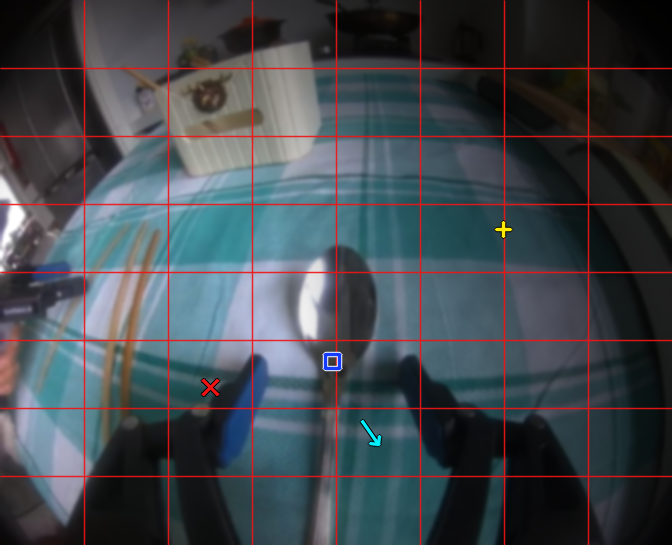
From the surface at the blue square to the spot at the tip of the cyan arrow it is 0.047m.
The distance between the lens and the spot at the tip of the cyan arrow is 0.103m.
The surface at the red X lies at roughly 0.125m from the camera.
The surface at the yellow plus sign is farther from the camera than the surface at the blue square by 0.041m.
